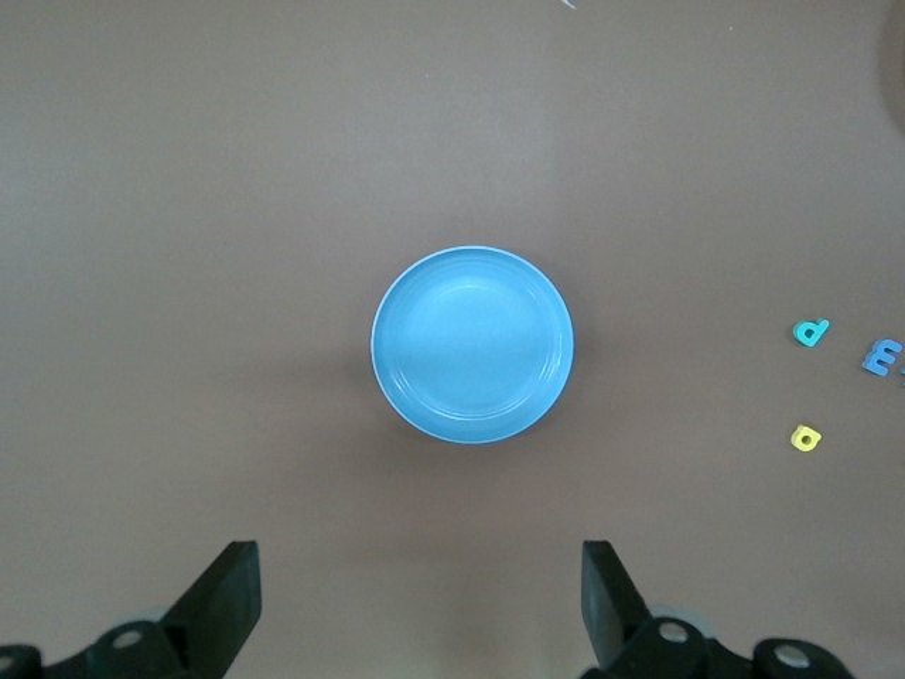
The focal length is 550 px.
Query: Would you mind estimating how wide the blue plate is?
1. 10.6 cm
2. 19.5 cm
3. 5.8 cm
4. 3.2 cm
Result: 2
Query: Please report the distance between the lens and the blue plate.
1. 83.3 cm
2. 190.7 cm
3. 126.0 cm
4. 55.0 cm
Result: 4
